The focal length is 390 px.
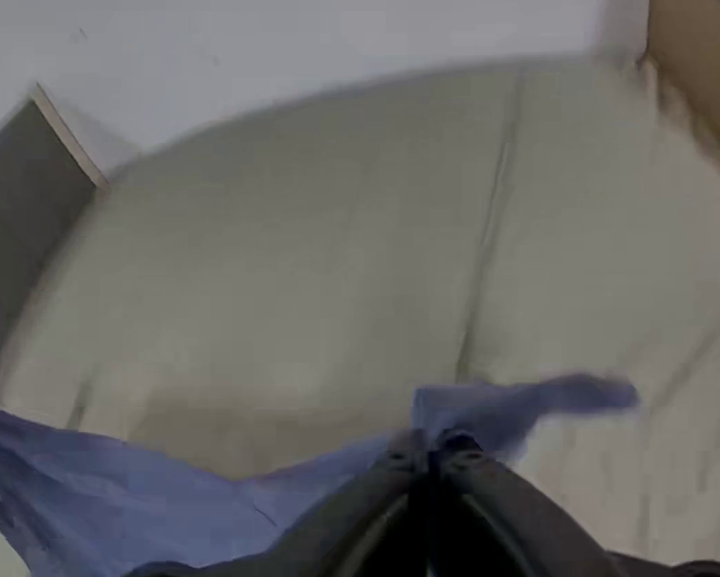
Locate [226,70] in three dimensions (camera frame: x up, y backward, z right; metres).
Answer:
(0.486, -0.776, -0.322)

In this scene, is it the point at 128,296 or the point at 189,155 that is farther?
the point at 189,155

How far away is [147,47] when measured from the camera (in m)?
0.73

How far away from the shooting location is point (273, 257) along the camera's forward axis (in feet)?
1.63

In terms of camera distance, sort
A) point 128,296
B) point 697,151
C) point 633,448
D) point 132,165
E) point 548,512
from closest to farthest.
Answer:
point 548,512
point 633,448
point 697,151
point 128,296
point 132,165

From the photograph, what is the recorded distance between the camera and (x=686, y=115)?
41.2 cm

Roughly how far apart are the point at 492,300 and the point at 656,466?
209 mm

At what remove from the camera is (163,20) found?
67.8 cm

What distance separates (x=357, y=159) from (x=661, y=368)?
1.590ft

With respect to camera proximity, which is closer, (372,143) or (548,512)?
(548,512)

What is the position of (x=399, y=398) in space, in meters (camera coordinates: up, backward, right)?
(-0.095, -0.329, 0.033)

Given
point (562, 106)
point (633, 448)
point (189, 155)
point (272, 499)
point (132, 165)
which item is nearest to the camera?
point (633, 448)

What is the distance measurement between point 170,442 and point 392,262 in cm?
31.9

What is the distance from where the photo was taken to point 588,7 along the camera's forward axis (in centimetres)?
51.9

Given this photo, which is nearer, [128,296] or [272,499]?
[272,499]

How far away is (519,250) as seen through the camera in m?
0.37

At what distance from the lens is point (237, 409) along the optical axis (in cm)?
38.1

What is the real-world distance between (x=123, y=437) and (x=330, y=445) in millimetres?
287

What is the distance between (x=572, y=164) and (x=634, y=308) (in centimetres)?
21.8

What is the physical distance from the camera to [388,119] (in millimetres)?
617

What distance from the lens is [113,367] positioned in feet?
1.61

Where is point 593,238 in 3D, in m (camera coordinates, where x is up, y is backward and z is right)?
(0.052, -0.351, 0.240)

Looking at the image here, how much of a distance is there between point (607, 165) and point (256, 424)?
501 mm
